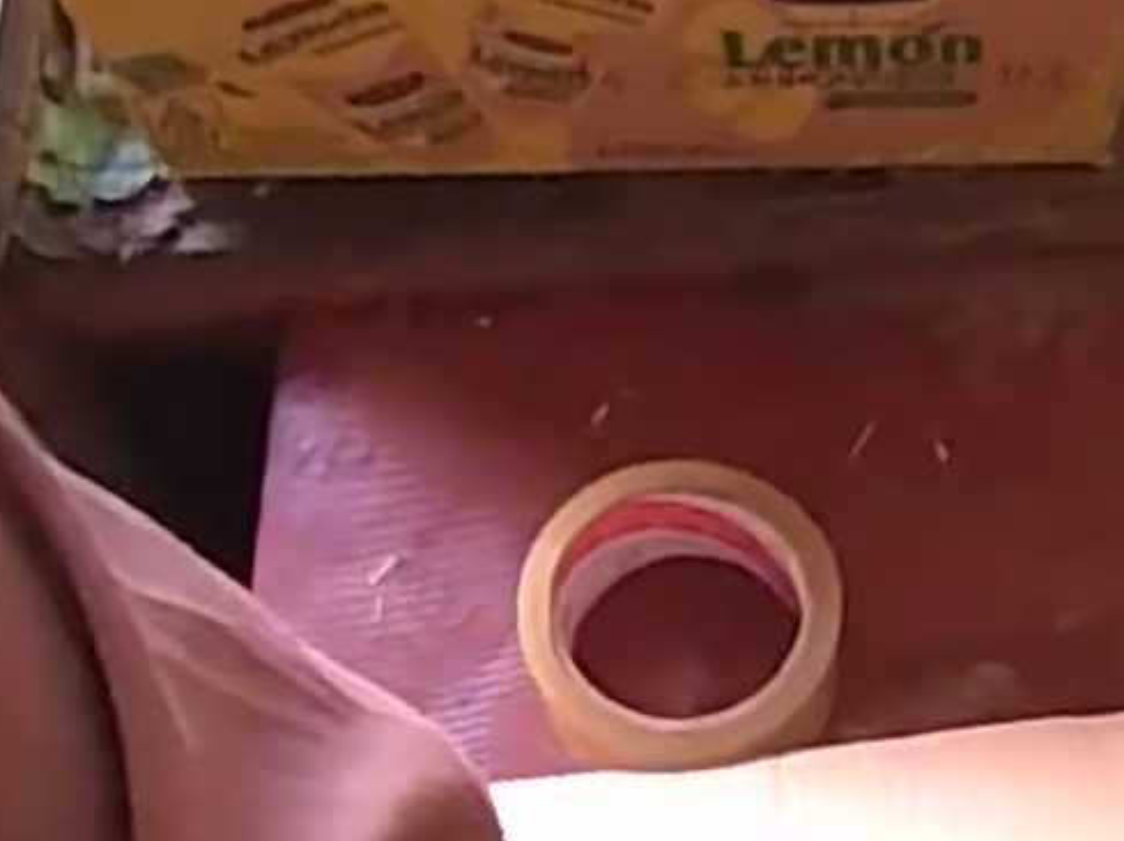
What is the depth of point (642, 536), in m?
0.545
